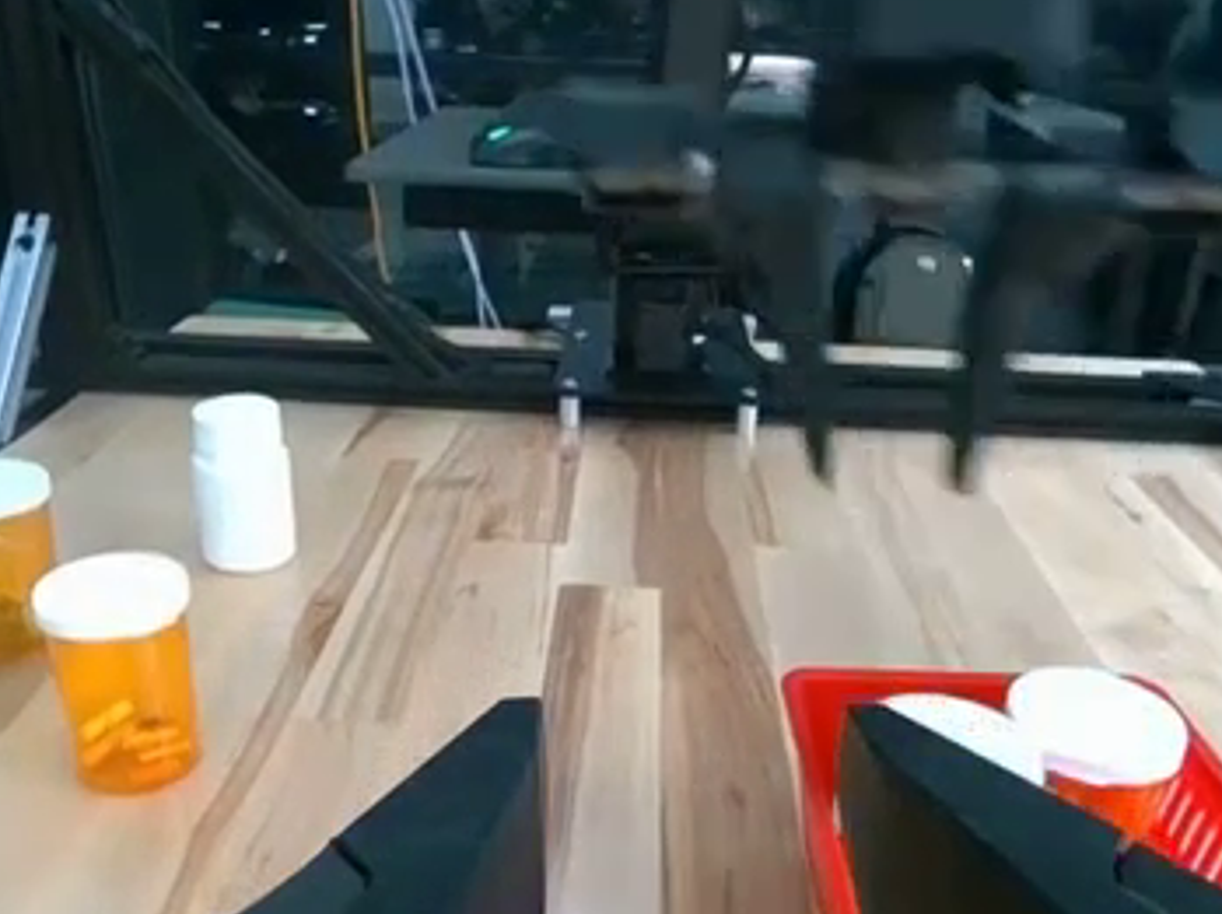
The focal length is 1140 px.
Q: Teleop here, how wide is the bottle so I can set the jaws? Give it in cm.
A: The width of the bottle is 3.9 cm.
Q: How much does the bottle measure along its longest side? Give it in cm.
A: At full length, the bottle measures close to 7.6 cm.
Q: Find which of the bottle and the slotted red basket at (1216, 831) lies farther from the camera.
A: Looking at the bottle and the slotted red basket at (1216, 831), the one further back is the bottle.
